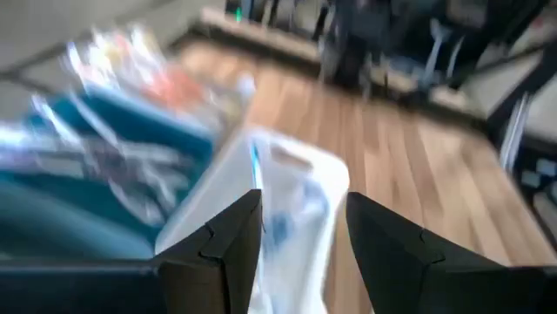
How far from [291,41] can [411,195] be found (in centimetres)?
52.1

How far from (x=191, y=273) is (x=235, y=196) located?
1.111 ft

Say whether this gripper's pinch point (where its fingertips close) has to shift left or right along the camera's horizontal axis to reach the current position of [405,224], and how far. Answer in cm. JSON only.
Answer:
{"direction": "right", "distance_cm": 2.4}

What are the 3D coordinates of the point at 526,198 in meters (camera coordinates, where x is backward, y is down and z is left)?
(-0.535, 0.076, -0.473)

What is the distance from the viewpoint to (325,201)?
34.5 centimetres

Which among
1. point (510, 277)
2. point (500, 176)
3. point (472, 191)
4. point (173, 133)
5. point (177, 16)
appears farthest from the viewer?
point (177, 16)

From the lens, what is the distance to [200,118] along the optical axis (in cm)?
37.9

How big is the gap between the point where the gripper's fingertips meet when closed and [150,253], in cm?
16.2

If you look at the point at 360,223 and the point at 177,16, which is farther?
the point at 177,16

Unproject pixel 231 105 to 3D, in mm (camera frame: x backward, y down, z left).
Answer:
(-415, -78, 72)

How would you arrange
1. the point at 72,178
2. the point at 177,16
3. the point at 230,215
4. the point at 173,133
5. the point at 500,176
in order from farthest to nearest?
the point at 177,16 → the point at 500,176 → the point at 173,133 → the point at 72,178 → the point at 230,215

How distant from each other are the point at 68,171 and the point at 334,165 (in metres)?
0.28

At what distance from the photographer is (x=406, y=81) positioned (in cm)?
72.9

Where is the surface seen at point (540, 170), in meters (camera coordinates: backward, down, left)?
(-0.686, 0.028, -0.642)

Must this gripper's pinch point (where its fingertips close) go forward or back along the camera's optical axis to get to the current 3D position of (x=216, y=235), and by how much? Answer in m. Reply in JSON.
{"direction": "back", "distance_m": 0.039}

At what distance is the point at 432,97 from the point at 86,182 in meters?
0.76

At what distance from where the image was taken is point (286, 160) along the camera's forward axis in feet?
1.18

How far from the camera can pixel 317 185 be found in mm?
358

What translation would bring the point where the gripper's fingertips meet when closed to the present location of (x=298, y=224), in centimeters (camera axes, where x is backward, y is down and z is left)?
(-22.0, 5.7, -1.2)

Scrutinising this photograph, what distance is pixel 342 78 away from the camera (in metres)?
0.65

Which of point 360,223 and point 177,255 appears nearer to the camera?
point 177,255

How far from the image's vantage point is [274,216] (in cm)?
31.7

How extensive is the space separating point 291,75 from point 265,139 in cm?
35.6

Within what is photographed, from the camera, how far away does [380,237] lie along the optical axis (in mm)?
76

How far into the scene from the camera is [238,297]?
0.229 feet

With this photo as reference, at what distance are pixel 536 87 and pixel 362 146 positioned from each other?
1.313 ft

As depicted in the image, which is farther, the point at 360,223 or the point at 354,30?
the point at 354,30
